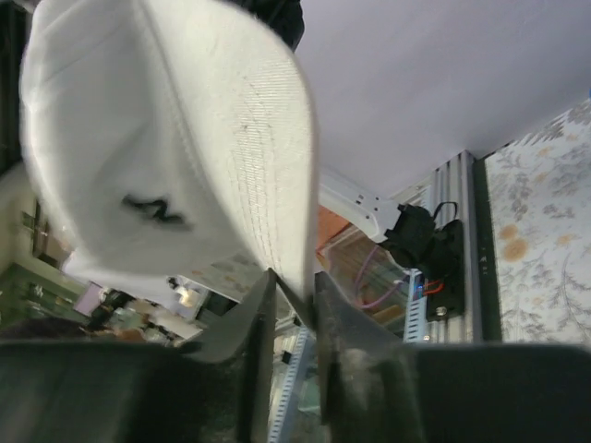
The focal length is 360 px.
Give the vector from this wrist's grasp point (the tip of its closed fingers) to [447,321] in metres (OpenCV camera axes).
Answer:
(0.237, 0.134, 0.422)

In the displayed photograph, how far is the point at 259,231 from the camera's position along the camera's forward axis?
14.2 cm

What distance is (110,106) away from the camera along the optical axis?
17.5cm

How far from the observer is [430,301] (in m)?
0.615

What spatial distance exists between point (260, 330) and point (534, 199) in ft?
2.026

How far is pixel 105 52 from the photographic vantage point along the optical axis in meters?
0.169

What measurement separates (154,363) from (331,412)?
4.0 centimetres

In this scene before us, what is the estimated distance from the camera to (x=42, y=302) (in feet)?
13.259

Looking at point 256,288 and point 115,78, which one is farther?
point 115,78

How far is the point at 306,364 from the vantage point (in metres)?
0.850

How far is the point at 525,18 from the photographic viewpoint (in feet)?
1.937

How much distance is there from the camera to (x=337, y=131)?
2.803 ft

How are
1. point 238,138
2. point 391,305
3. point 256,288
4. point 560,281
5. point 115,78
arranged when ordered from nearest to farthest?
point 256,288 < point 238,138 < point 115,78 < point 560,281 < point 391,305

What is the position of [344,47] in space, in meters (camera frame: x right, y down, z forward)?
(0.091, -0.350, 0.706)

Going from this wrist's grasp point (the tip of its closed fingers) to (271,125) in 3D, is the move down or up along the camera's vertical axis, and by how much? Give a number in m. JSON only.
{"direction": "up", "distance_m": 0.054}

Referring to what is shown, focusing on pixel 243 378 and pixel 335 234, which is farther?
pixel 335 234

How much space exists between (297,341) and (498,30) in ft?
2.589

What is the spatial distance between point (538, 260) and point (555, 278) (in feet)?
0.127

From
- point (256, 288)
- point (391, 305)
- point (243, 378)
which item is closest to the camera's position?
point (243, 378)

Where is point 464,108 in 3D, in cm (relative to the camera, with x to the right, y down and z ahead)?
(33.7, -23.9, 73.1)

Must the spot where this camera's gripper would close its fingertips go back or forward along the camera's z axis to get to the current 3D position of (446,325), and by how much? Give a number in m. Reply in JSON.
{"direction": "forward", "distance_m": 0.420}

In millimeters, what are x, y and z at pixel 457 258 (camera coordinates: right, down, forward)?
(272, 57, 616)

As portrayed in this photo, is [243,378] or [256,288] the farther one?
[256,288]

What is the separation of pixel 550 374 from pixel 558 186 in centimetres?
63.4

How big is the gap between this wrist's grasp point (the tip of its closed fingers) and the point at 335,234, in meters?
0.981

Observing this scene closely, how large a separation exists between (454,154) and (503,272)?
0.363 meters

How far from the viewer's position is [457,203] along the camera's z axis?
0.712 metres
